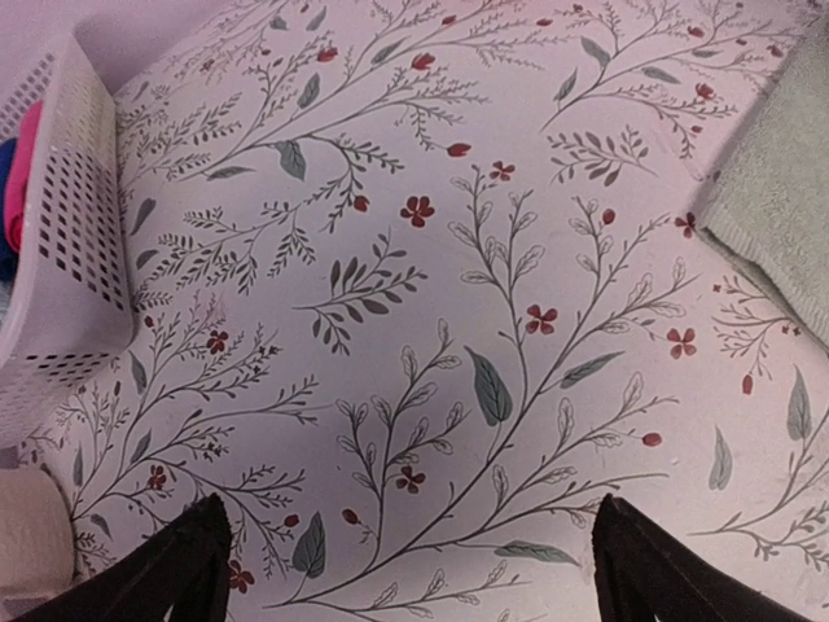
How far are the fingers' ends from the towel seen at [764, 217]?
Answer:
19.5 centimeters
